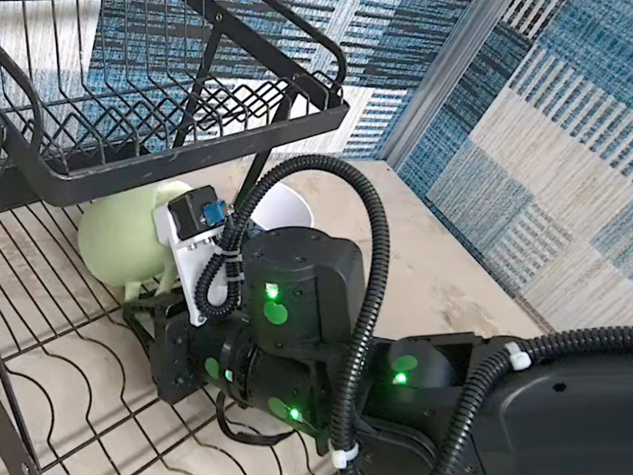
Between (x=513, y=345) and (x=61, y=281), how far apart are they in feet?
1.238

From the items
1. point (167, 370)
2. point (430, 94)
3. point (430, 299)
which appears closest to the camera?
point (167, 370)

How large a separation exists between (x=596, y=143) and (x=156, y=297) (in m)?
0.628

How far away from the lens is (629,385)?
31.0 centimetres

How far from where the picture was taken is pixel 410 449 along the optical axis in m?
0.339

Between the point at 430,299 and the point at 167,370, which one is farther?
the point at 430,299

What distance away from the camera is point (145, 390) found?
0.467 m

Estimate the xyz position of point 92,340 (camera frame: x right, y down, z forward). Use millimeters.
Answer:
(-199, 86, 468)

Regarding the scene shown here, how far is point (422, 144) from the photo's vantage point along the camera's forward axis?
101.9 centimetres

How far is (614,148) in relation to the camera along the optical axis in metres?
0.829

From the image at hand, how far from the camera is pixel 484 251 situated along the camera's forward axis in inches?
37.79

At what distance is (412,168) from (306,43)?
0.344 meters

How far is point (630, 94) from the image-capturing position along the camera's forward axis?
31.96 inches

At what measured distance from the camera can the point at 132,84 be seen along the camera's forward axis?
0.632 metres

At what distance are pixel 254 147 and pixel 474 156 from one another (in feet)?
2.130

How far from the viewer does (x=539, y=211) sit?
89.6cm

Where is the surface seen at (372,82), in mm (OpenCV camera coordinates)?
(70, -217, 896)

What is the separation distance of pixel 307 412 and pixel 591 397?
0.487 feet

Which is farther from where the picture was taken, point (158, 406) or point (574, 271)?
point (574, 271)

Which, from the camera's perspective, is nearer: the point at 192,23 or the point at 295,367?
the point at 295,367

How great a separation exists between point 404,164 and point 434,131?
0.236 ft

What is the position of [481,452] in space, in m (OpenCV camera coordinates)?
(0.082, 0.108, 0.338)

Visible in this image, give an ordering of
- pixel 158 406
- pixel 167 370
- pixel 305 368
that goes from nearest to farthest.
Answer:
1. pixel 305 368
2. pixel 167 370
3. pixel 158 406
